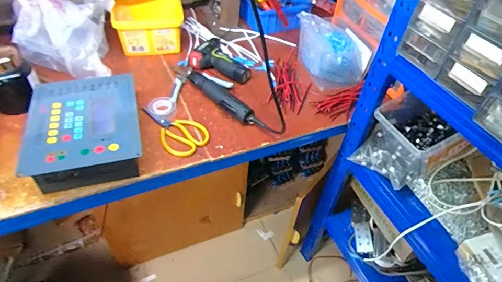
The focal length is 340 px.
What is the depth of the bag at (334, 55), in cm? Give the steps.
Endpoints: (321, 18), (322, 89)
Real span ≈ 19.7 cm
Apparent span = √((322 − 321)² + (89 − 18)²) = 71 px
Depth = focal length × real span / apparent span = 340 × 19.7 / 71 = 94.3 cm
